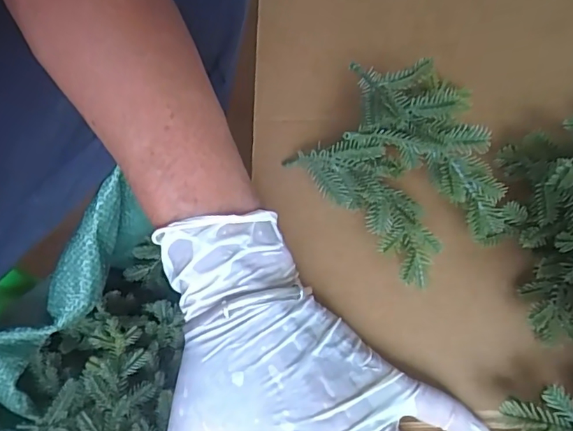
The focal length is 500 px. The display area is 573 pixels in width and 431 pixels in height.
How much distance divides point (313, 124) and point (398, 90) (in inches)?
2.53

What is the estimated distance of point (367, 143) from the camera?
0.907 ft

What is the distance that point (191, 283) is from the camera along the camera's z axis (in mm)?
227

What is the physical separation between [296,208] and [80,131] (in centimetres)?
14.5

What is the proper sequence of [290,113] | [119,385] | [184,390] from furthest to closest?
1. [119,385]
2. [290,113]
3. [184,390]

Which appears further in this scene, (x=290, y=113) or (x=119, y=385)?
(x=119, y=385)

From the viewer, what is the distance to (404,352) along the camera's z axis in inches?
10.44

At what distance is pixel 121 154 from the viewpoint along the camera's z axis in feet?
0.78

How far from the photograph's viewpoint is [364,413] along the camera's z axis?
0.22 m

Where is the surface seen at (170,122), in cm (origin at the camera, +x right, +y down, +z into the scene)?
(-5.4, -4.3, 23.3)

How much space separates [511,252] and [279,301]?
14.4 centimetres

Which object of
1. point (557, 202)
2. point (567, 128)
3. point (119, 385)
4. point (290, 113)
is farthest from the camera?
point (119, 385)

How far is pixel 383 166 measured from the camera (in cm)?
27.7

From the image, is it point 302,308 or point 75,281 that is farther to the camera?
point 75,281

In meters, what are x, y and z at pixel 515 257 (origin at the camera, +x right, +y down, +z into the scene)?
(0.131, 0.024, 0.286)

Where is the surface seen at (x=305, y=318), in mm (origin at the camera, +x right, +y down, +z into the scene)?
(9, 49, 237)

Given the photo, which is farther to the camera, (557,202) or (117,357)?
(117,357)

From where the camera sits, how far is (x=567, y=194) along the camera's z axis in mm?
254

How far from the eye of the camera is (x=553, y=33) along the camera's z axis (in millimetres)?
361

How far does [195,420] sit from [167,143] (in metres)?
0.12

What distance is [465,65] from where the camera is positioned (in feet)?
1.14

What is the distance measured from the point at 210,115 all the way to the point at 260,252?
2.85 inches

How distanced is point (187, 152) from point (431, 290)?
0.491 feet
